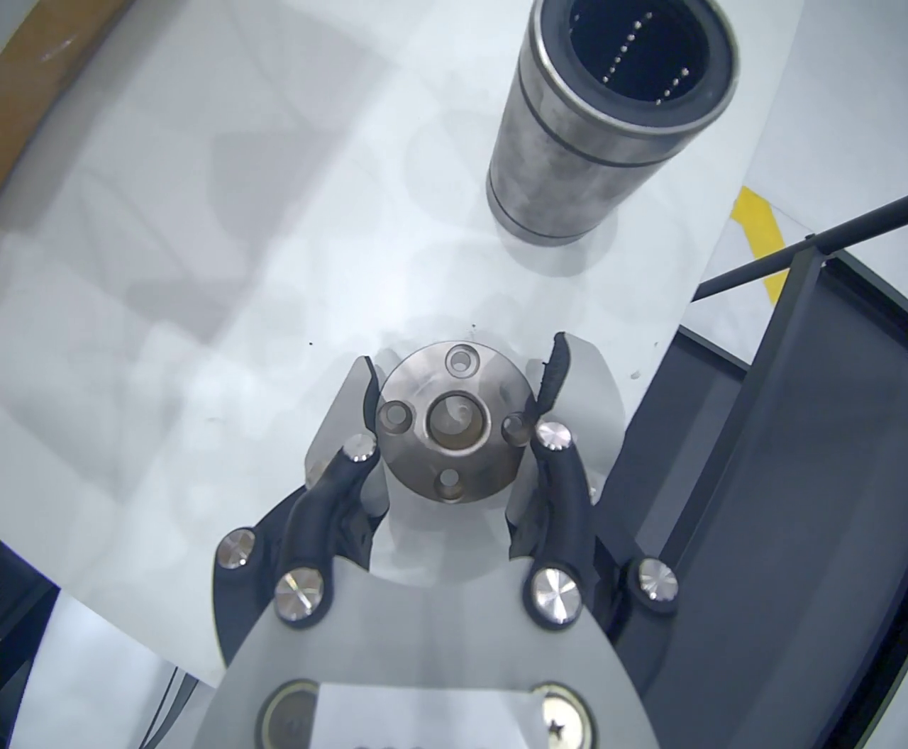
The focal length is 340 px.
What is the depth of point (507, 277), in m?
0.14
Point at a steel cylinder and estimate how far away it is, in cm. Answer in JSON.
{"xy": [611, 121], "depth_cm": 7.2}
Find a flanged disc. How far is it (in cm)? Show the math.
Location: (447, 421)
Opposite edges: (436, 500), (469, 343)
Apparent size = sqrt((469 - 436)**2 + (500 - 343)**2) = 160 px
True size ~ 5.3 cm
Depth = focal length * true size / apparent size = 340 * 5.3 / 160 = 11.3 cm
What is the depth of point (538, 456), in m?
0.09
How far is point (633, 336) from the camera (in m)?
0.14
